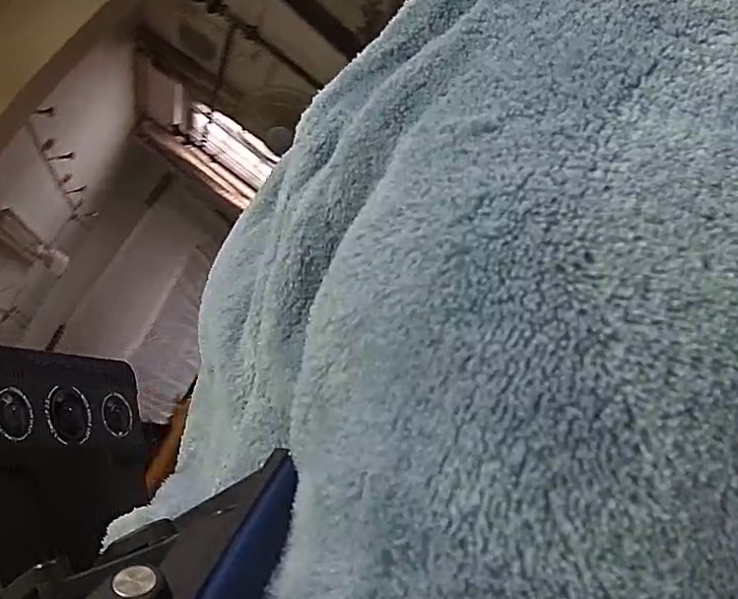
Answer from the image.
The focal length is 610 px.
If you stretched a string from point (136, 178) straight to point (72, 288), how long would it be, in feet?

Close to 3.4 ft.

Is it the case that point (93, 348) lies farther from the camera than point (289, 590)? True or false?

true

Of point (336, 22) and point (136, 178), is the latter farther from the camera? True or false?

true

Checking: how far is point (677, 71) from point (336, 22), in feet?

Roughly 6.7 ft in a straight line.

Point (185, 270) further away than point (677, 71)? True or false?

true

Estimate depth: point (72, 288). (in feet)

14.7 ft.

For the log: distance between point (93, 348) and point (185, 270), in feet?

That's roughly 3.3 ft.

